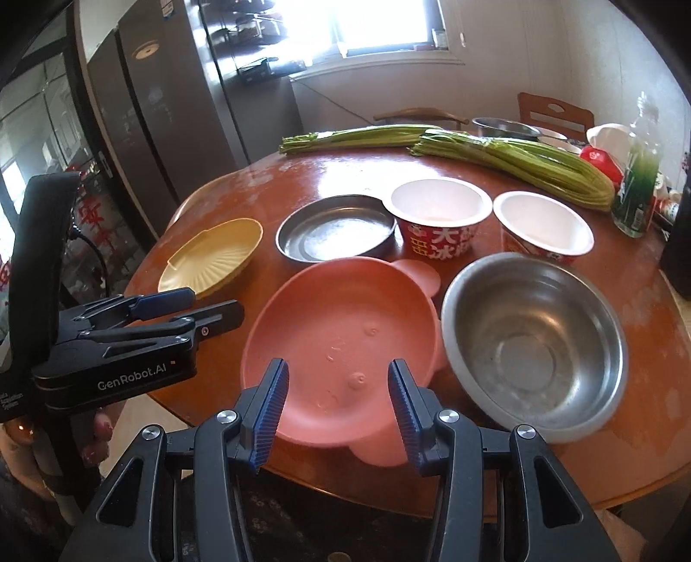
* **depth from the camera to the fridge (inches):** 29.3
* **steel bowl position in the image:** (530, 341)
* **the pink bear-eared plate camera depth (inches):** 7.9
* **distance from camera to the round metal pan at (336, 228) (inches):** 12.5
